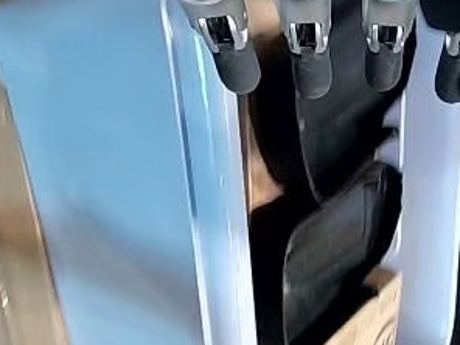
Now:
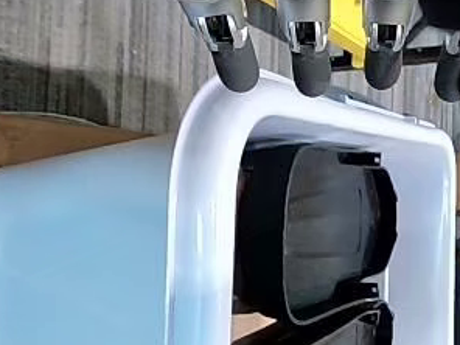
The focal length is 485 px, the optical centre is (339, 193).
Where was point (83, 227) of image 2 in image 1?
[99, 56]
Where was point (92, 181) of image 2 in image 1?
[99, 8]
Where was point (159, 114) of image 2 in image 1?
out of view
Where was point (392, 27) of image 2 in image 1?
on the gripper
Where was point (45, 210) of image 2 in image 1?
[61, 40]
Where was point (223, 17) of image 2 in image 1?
on the gripper
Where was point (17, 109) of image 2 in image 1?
out of view
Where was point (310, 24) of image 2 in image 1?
on the gripper
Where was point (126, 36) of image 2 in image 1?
out of view
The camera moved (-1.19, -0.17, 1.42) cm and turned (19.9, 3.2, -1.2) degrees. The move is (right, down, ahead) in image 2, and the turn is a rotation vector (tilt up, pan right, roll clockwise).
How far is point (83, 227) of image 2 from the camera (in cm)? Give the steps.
Same point in image 1: (99, 56)
Lens distortion: small
With the camera's turn undone = (99, 56) rotated by (-19.9, -3.2, 1.2) degrees = (75, 221)
Parallax in x = 75 - 83 = -8 px, too small to triangulate
Estimated depth ≈ 28.5 cm
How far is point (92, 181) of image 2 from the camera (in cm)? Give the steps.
Same point in image 1: (99, 8)
Lens distortion: small
With the camera's turn undone = (99, 8) rotated by (-19.9, -3.2, 1.2) degrees = (84, 177)
Parallax in x = 84 - 92 = -8 px, too small to triangulate
Estimated depth ≈ 28.3 cm
